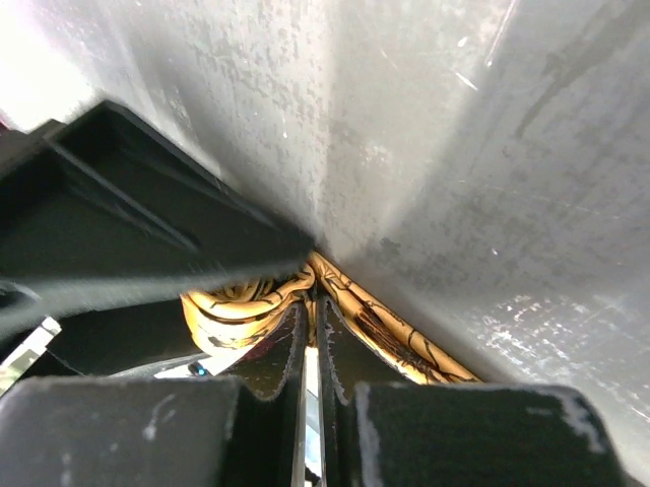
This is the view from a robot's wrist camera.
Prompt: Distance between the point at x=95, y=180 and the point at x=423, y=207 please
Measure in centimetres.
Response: Around 9.3 cm, point to point.

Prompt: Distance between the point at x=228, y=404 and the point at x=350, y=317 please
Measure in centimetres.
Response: Around 10.1 cm, point to point.

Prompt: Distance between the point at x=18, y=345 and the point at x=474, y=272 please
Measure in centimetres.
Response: Around 15.9 cm, point to point.

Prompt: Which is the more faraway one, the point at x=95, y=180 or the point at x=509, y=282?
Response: The point at x=95, y=180, by depth.

